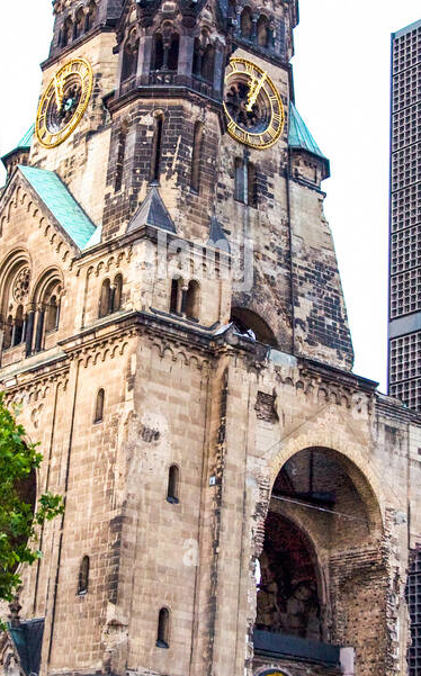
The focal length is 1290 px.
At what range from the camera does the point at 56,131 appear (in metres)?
54.8

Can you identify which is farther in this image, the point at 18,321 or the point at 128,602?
the point at 18,321

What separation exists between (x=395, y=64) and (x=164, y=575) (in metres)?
40.2

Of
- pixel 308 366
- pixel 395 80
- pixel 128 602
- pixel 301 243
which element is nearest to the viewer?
pixel 128 602

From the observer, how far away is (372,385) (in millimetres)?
47379

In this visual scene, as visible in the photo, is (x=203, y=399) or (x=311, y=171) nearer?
(x=203, y=399)

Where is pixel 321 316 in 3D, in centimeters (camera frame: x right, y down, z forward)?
(451, -88, 5234)

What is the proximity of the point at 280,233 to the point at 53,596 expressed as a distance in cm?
1906

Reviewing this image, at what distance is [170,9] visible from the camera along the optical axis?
48195 millimetres

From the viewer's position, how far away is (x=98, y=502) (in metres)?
40.0

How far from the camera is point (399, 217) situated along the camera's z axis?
6729 centimetres

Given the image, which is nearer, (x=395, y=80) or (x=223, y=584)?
(x=223, y=584)

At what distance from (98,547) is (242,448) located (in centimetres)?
575

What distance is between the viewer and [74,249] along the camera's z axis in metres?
46.2

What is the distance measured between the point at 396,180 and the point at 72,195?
23081 millimetres

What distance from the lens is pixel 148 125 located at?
152ft

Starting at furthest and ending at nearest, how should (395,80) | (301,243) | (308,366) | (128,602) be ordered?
1. (395,80)
2. (301,243)
3. (308,366)
4. (128,602)

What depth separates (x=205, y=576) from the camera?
3996cm

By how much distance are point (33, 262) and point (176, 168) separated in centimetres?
726

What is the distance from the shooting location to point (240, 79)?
5520cm

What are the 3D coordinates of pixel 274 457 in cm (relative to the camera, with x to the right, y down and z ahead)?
(211, 396, 4290)

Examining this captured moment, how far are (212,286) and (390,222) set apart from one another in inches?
1025

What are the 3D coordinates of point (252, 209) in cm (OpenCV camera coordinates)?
(171, -521, 5210)
